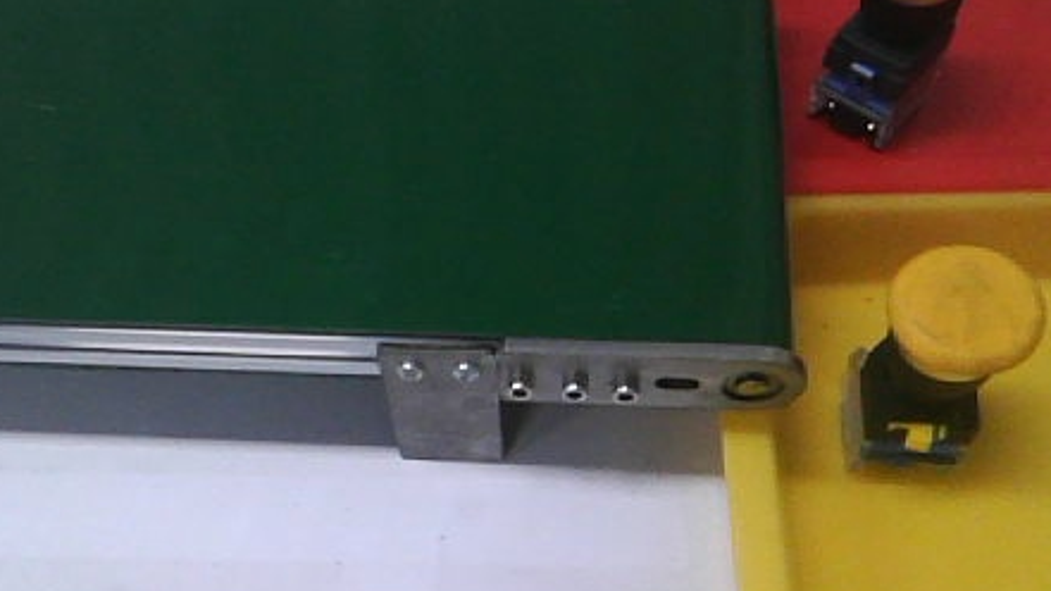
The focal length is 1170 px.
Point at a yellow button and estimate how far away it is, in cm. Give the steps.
Position in the image: (966, 308)
Opposite edges: (967, 246), (967, 380)
Span in pixels = 380 - 246 = 134 px
True span ≈ 3.6 cm
Distance from the camera = focal length × true span / span in pixels = 1170 × 3.6 / 134 = 31.4 cm
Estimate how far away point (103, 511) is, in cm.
38.3
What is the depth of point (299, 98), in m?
0.36
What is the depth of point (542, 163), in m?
0.34
